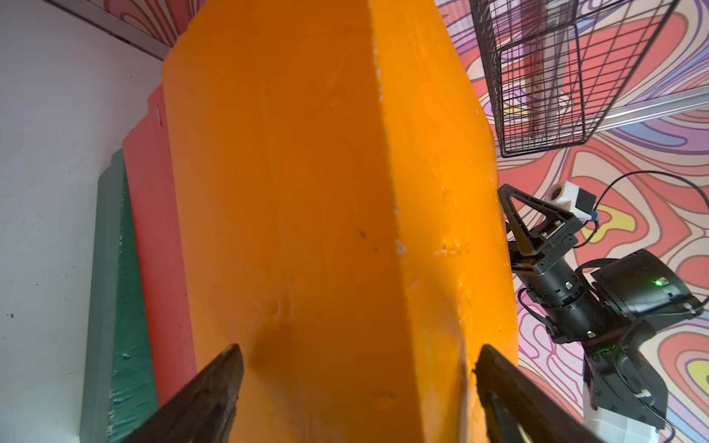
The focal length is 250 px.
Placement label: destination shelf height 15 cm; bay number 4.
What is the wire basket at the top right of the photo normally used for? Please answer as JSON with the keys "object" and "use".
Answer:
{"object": "wire basket", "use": "holding or storing items"}
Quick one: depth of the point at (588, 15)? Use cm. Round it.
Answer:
Looks like 30 centimeters.
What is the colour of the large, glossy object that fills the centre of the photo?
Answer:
Orange
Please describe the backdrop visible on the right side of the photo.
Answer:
The backdrop is covered in a colourful, swirling, psychedelic pattern.
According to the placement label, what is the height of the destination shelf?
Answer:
15 cm
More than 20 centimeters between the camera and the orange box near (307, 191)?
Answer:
no
